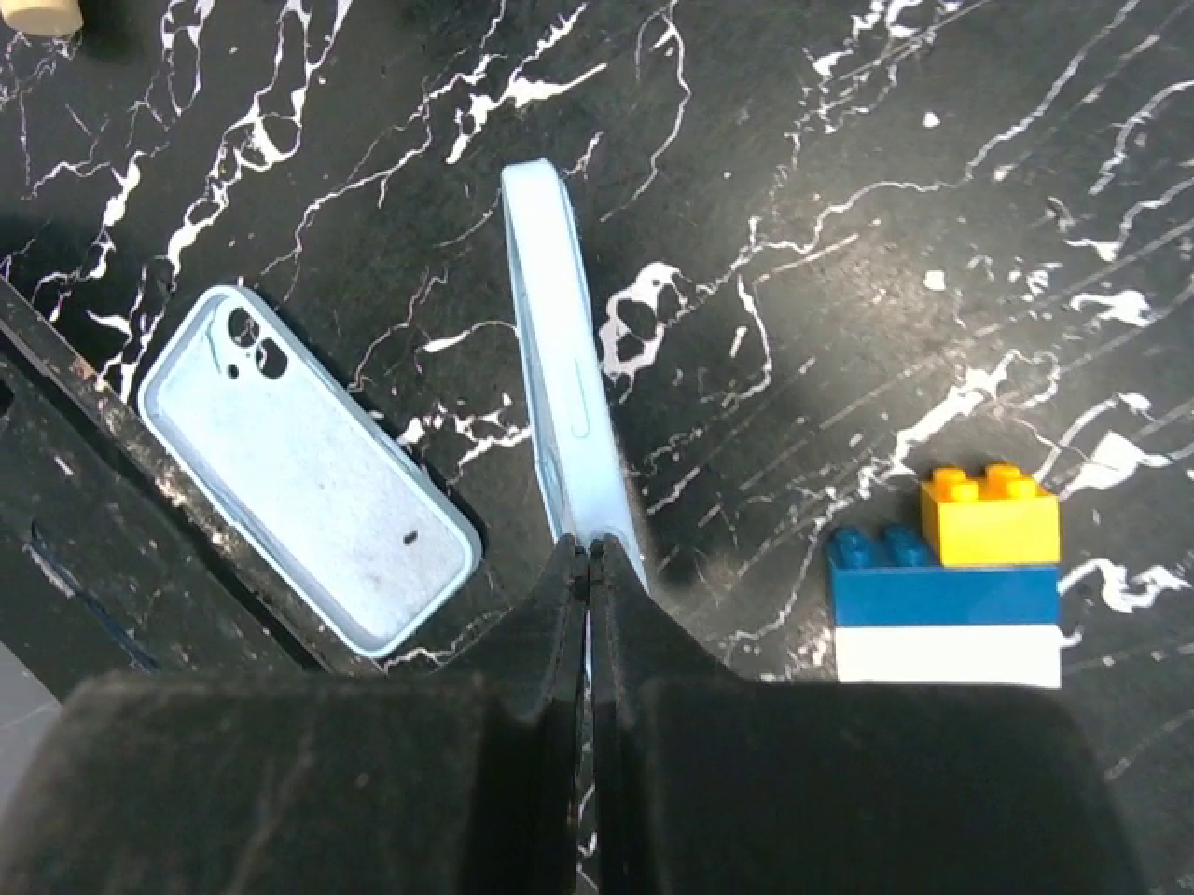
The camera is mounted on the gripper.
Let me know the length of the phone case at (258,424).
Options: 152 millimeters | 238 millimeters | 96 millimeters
152 millimeters
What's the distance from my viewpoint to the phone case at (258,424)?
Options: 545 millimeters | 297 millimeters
297 millimeters
